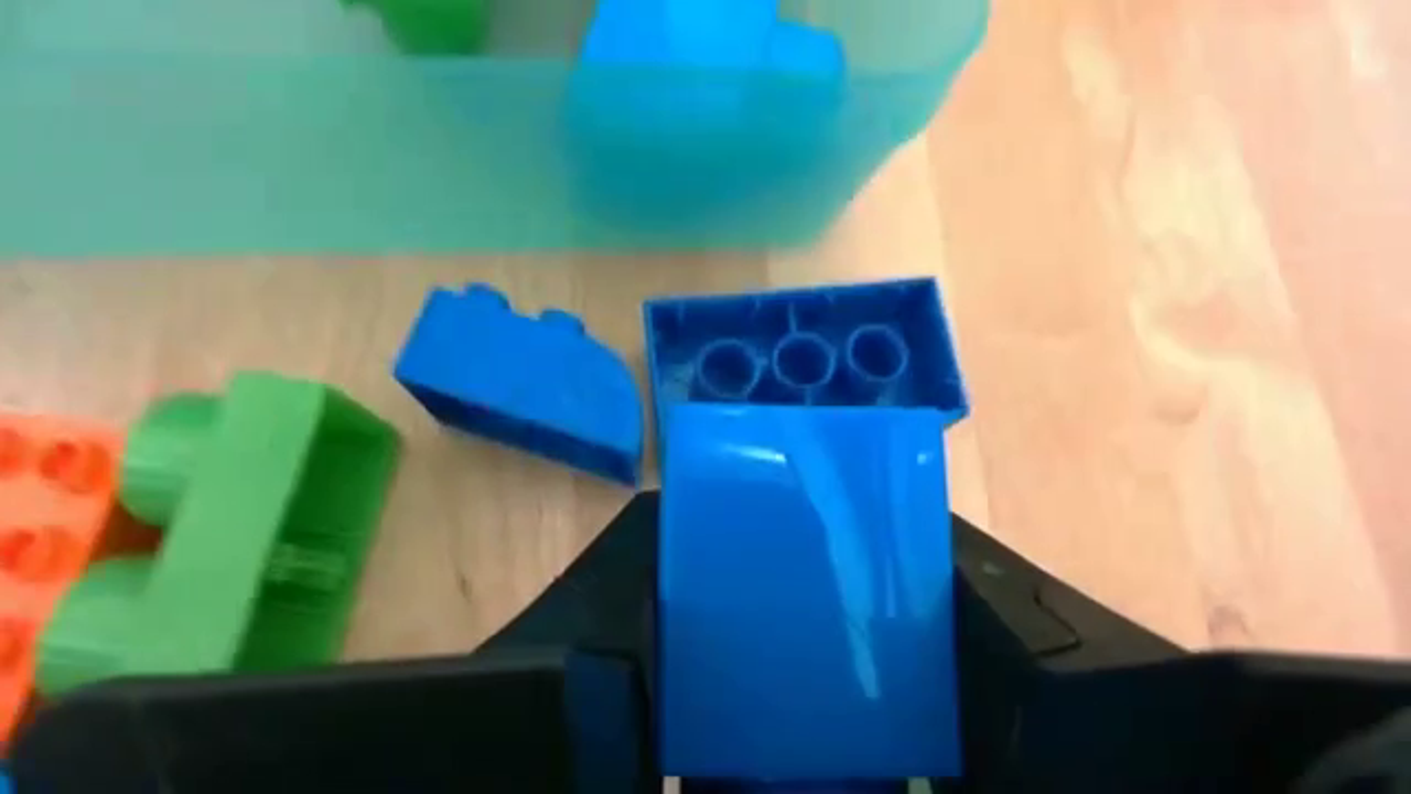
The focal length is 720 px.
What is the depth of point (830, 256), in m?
0.18
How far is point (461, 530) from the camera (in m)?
0.15
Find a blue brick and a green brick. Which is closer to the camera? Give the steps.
Blue brick: at (805, 561), depth ≈ 7.7 cm
Green brick: at (223, 554), depth ≈ 11.7 cm
Comparison: 7.7 < 11.7
Closer: blue brick
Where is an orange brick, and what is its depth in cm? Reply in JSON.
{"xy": [40, 526], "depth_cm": 12.5}
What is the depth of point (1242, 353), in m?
0.18
